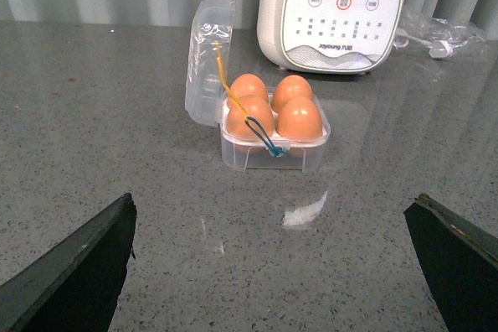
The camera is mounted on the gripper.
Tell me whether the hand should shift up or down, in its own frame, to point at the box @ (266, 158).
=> Down.
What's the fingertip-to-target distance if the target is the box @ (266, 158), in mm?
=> 199 mm.
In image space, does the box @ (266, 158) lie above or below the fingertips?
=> Above.
